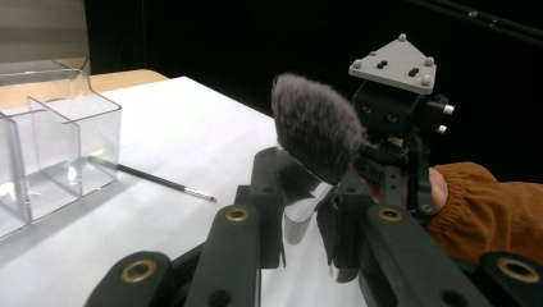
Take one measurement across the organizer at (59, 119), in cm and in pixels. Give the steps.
Physical span ~ 12.1 cm
Edge pixels: (60, 69), (60, 207)
Apparent span = 207 - 69 = 138 px
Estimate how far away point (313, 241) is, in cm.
31.0
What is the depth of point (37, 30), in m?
1.237
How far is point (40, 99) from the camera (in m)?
0.235
